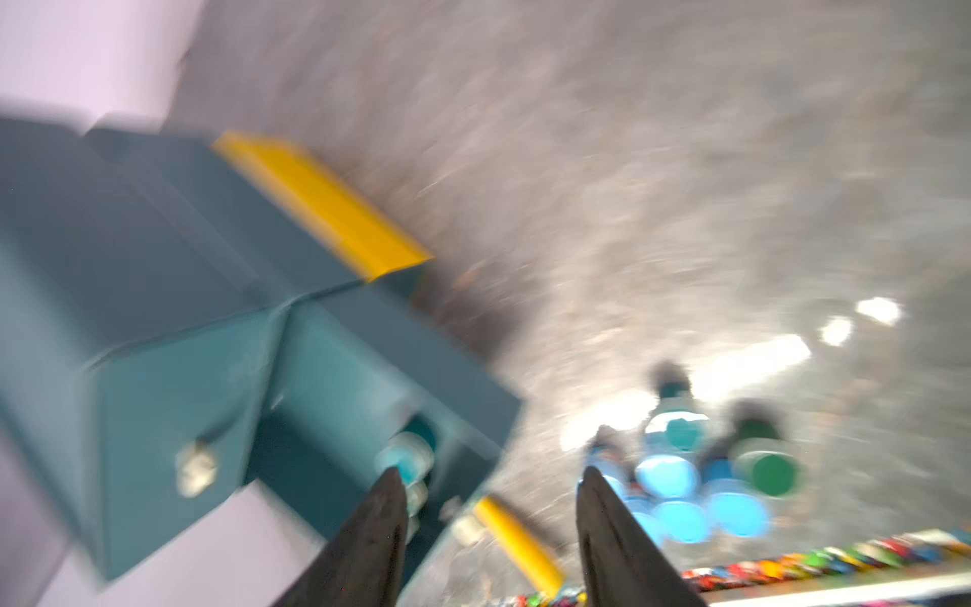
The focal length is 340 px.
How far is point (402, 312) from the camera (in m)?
0.240
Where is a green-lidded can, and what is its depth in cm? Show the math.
Position in the image: (763, 456)
Edges: (748, 482), (780, 435)
Size in pixels = sqrt((780 - 748)^2 + (482 - 435)^2) = 57 px
Actual size: about 3.4 cm
Depth = focal length * actual size / size in pixels = 340 * 3.4 / 57 = 20.3 cm
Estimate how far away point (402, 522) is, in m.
0.092
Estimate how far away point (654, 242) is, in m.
0.240
